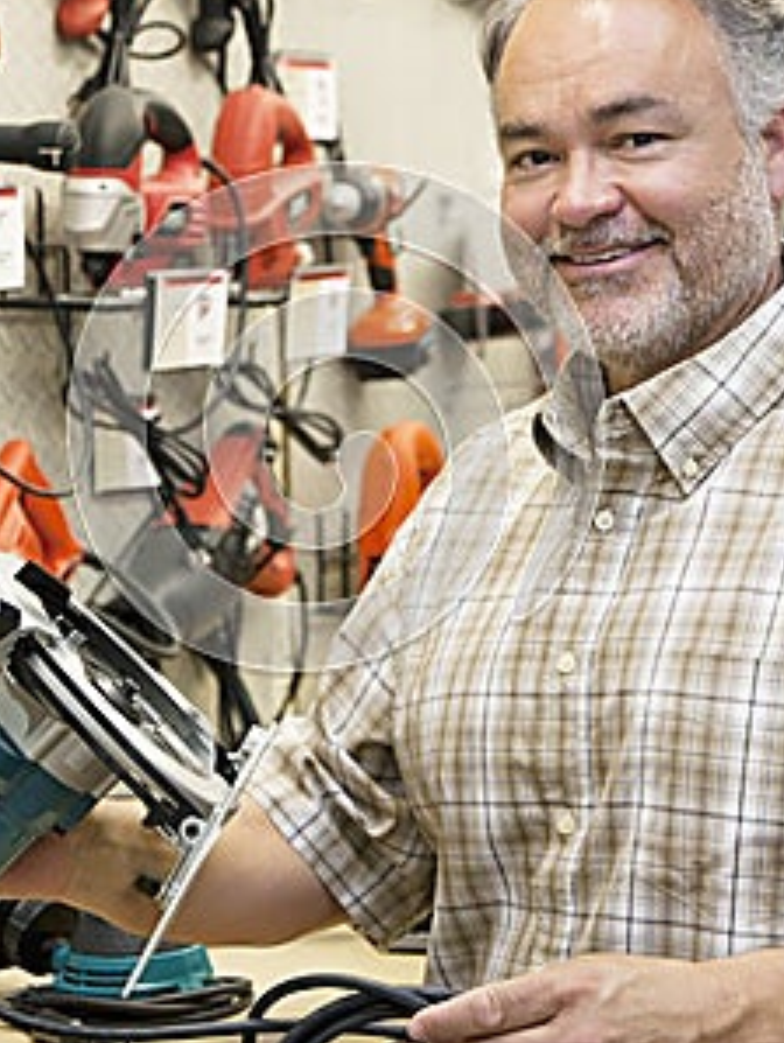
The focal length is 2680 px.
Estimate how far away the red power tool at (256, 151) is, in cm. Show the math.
Edges: (231, 91), (289, 281)
True size parallel to the image plane ≈ 16.6 cm
Size in pixels = sqrt((289 - 231)^2 + (281 - 91)^2) = 199 px
Depth = focal length * true size / size in pixels = 2680 * 16.6 / 199 = 223.6 cm
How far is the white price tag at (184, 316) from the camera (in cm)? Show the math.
Edges: (188, 271), (188, 370)
True size parallel to the image plane ≈ 7.4 cm
Size in pixels = 370 - 271 = 99 px
Depth = focal length * true size / size in pixels = 2680 * 7.4 / 99 = 200.3 cm
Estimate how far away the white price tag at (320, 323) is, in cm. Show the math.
Edges: (318, 267), (315, 363)
True size parallel to the image plane ≈ 7.3 cm
Size in pixels = sqrt((318 - 315)^2 + (363 - 267)^2) = 96 px
Depth = focal length * true size / size in pixels = 2680 * 7.3 / 96 = 203.8 cm
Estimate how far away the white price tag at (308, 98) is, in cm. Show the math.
Edges: (312, 55), (316, 144)
True size parallel to the image plane ≈ 11.4 cm
Size in pixels = sqrt((316 - 312)^2 + (144 - 55)^2) = 89 px
Depth = focal length * true size / size in pixels = 2680 * 11.4 / 89 = 343.3 cm
